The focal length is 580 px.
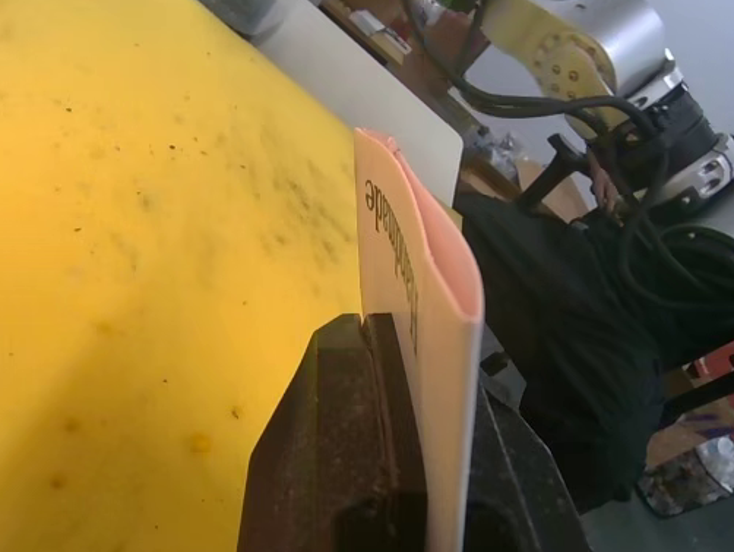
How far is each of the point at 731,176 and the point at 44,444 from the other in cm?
37.7

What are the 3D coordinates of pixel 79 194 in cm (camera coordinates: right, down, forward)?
(-9.4, -2.7, 18.4)

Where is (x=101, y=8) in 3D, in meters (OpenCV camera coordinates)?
(-0.125, -0.126, 0.265)

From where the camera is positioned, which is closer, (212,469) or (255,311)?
(212,469)

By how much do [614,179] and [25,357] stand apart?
344mm

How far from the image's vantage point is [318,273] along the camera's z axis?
24.5 centimetres

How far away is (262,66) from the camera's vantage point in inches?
13.35

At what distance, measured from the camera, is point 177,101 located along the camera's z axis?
0.257 metres

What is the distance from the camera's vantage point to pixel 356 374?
0.232 feet

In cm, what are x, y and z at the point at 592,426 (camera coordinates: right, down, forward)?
(34.3, 23.0, 89.2)

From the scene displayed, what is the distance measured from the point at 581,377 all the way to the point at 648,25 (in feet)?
2.317

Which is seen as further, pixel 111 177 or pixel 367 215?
pixel 111 177

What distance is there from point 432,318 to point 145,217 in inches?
6.39

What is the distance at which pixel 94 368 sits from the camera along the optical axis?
0.147 metres

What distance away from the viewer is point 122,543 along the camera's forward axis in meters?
0.124

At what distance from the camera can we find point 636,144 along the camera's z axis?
1.148 ft

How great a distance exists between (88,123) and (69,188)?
0.127ft

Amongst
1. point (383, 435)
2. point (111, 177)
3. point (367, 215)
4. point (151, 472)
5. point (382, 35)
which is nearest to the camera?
point (383, 435)

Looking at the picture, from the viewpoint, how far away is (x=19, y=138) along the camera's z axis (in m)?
0.181

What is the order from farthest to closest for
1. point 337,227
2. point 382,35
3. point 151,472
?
point 382,35 > point 337,227 > point 151,472

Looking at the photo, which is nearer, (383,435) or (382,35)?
(383,435)

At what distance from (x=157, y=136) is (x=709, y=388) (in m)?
1.220

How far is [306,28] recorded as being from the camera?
49.6 cm
